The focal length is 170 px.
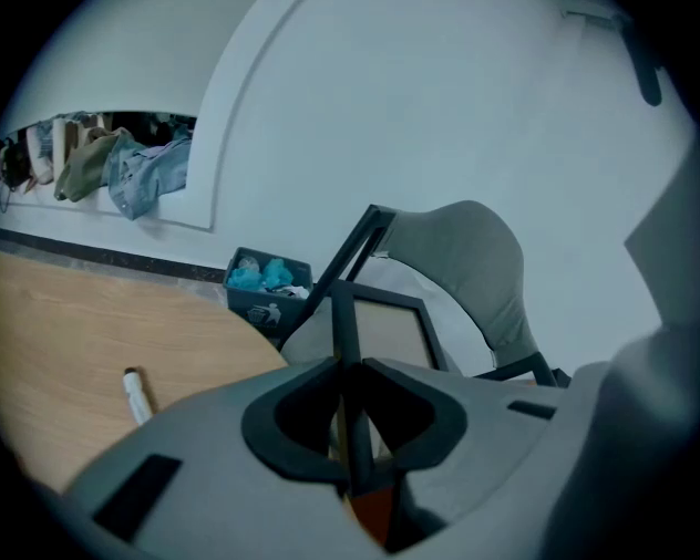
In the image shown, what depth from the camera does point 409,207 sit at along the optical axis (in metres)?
0.620

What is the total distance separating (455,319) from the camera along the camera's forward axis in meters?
0.682

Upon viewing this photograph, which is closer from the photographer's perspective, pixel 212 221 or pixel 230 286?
pixel 230 286

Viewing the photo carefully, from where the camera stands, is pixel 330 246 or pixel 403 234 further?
pixel 330 246

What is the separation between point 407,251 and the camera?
40.4cm

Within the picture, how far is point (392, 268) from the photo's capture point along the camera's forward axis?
913 millimetres

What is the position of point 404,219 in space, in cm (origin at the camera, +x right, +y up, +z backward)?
(11.8, 13.1, -34.0)

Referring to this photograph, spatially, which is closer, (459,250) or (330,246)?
(459,250)

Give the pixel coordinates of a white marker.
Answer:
(135, 394)

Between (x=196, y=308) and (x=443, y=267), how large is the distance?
0.527 metres

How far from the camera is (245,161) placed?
372 mm

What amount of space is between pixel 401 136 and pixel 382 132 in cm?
6.9

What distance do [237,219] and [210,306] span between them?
42.9cm

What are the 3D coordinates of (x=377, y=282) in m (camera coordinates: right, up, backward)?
(0.160, -0.016, -0.974)

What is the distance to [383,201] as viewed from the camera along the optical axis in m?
0.581

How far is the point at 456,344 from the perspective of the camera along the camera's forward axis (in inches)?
25.67

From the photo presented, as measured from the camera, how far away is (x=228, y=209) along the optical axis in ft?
1.478

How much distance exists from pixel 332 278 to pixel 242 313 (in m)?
0.395
